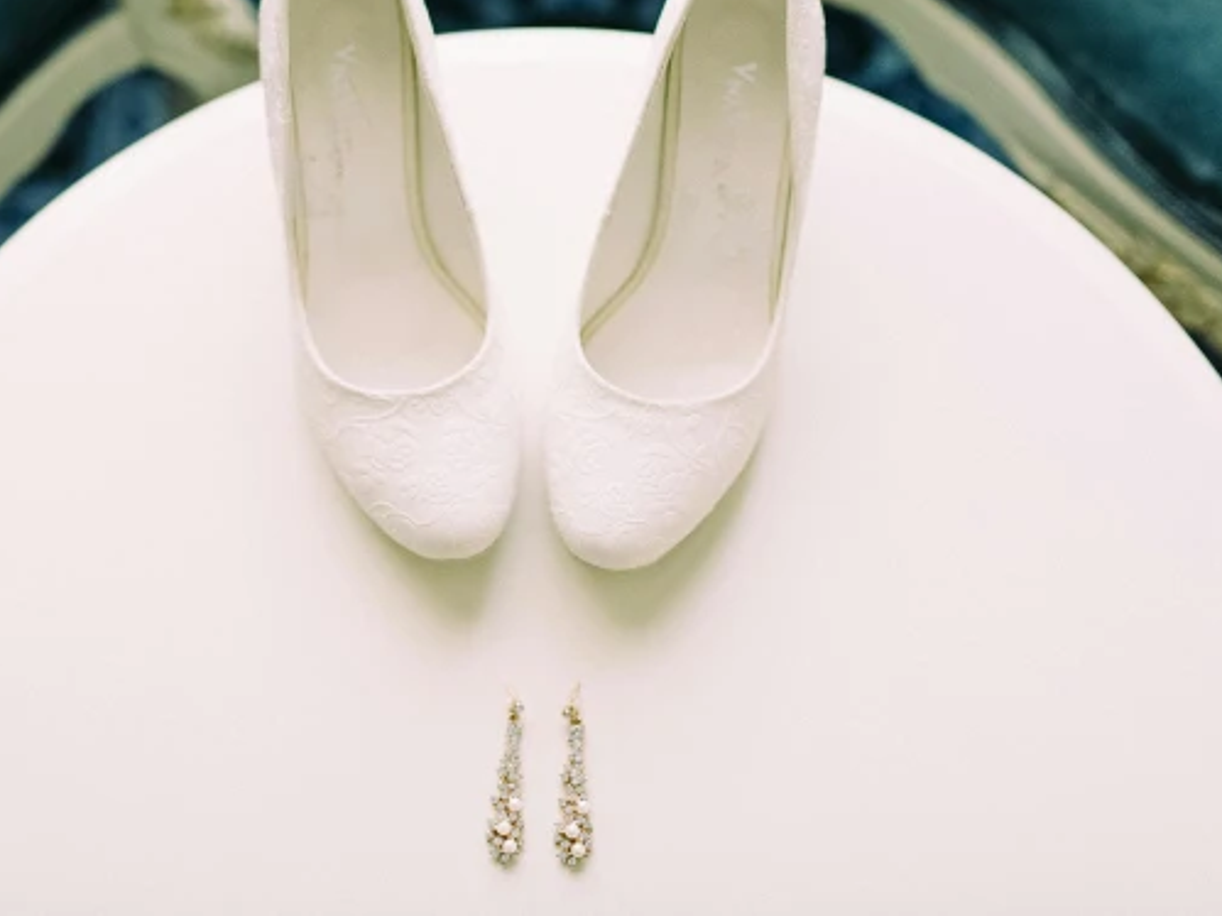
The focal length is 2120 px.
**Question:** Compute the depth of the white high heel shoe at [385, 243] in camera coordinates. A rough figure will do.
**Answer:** 30 in

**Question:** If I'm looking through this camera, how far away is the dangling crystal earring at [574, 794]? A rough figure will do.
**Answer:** 27 in

